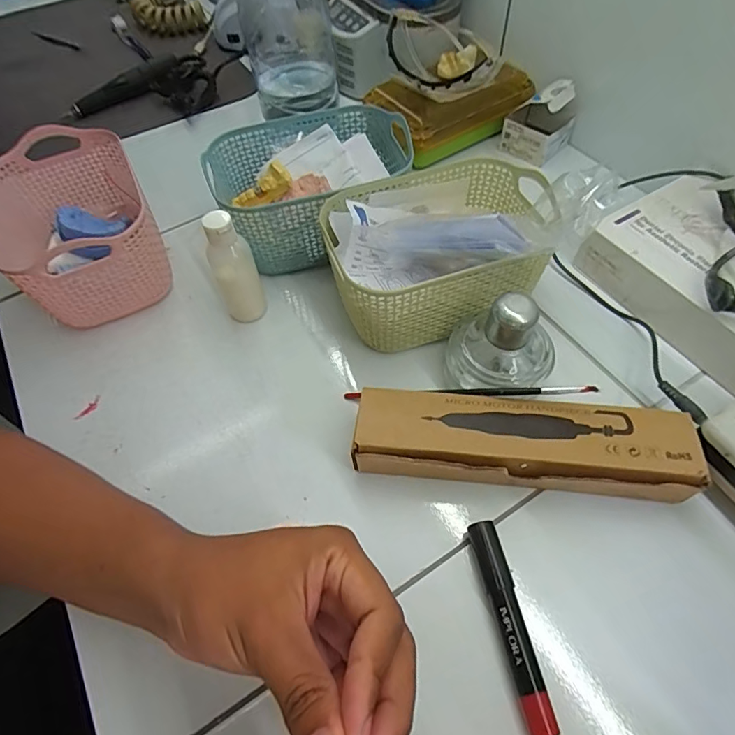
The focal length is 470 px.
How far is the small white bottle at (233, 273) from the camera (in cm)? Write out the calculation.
Endpoints: (215, 210), (250, 322)
True size ≈ 9.5 cm
Apparent size = sqrt((250 - 215)^2 + (322 - 210)^2) = 117 px
Distance from the camera = focal length * true size / apparent size = 470 * 9.5 / 117 = 38.2 cm
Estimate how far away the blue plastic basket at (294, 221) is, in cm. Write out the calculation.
Endpoints: (210, 192), (412, 145)
True size ≈ 19.3 cm
Apparent size = sqrt((412 - 210)^2 + (192 - 145)^2) = 207 px
Distance from the camera = focal length * true size / apparent size = 470 * 19.3 / 207 = 43.8 cm
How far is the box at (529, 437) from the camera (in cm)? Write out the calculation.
Endpoints: (353, 428), (708, 464)
True size ≈ 23.8 cm
Apparent size = sqrt((708 - 353)^2 + (464 - 428)^2) = 357 px
Distance from the camera = focal length * true size / apparent size = 470 * 23.8 / 357 = 31.3 cm
